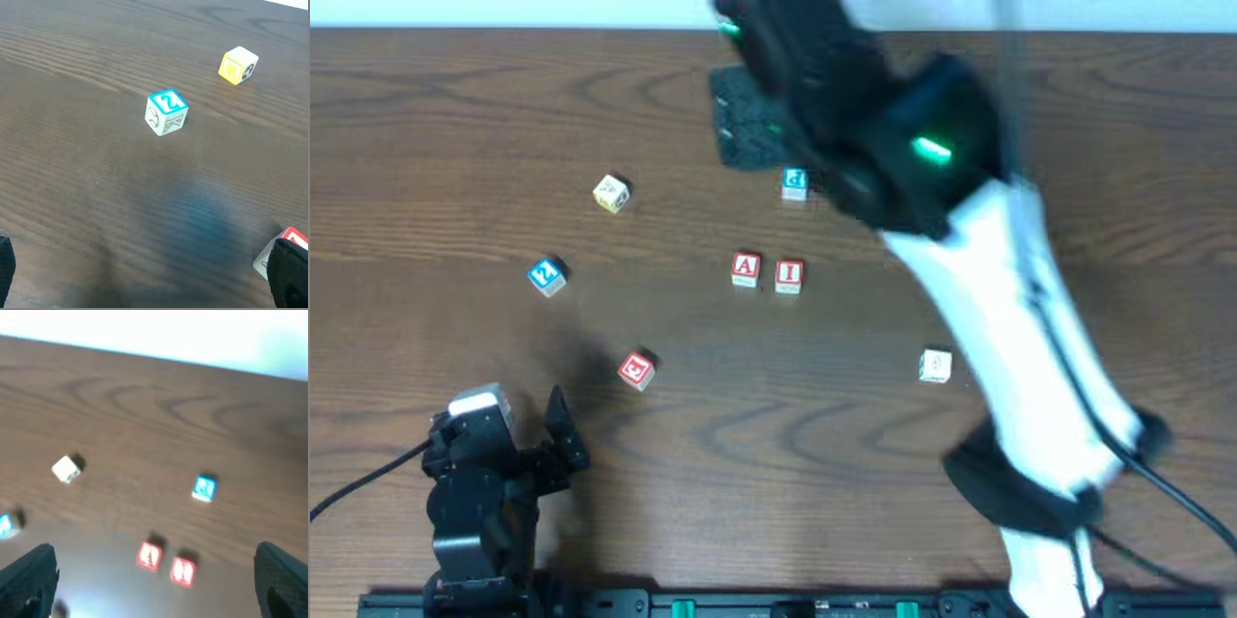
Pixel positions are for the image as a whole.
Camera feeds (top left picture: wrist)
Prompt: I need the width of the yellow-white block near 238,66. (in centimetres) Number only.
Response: 4.1

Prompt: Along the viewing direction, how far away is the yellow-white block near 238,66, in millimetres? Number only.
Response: 326

